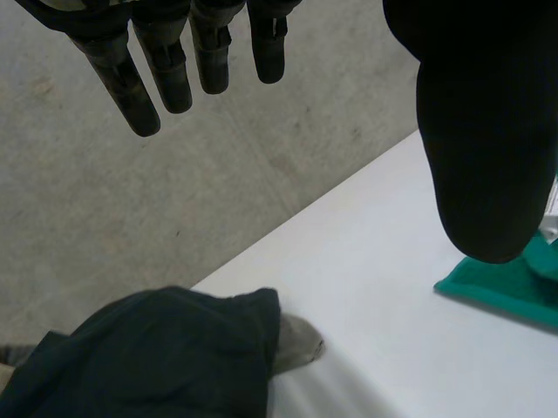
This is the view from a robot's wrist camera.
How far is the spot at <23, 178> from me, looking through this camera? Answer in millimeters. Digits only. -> 534
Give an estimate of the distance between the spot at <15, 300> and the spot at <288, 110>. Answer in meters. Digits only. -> 0.578
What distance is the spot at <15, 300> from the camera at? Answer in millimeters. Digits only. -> 550
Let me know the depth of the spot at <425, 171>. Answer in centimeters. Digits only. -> 55.1
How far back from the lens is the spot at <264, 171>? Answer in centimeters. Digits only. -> 67.5
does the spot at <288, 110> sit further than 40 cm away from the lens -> Yes.
